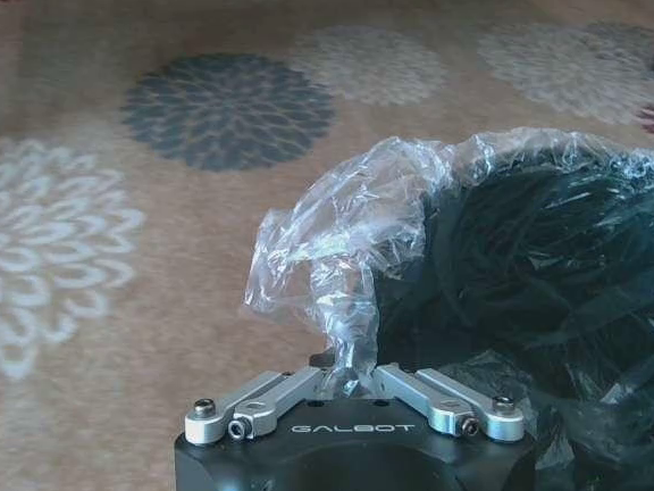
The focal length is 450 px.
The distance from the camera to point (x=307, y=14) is 1087 millimetres.
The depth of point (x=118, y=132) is 727 millimetres.
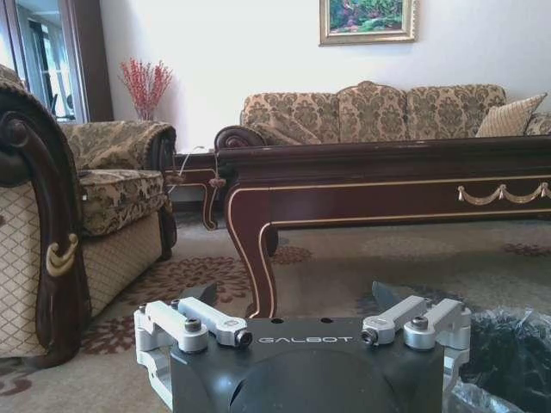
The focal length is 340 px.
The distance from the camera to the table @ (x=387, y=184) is 877 millimetres.
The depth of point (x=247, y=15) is 2778 millimetres.
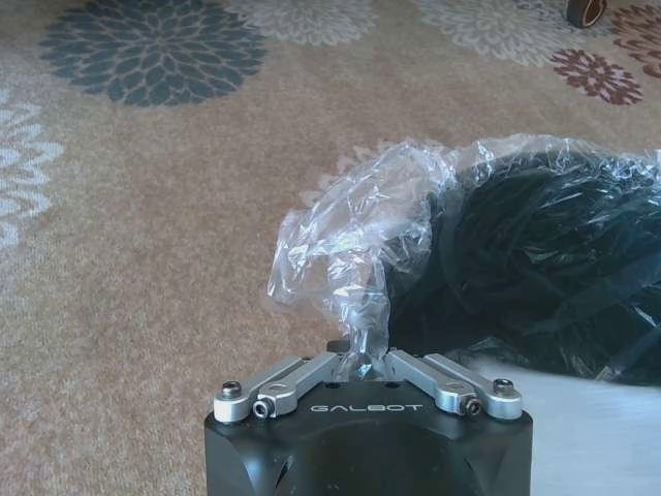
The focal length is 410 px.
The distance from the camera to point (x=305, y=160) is 614 millimetres.
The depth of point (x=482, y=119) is 747 millimetres.
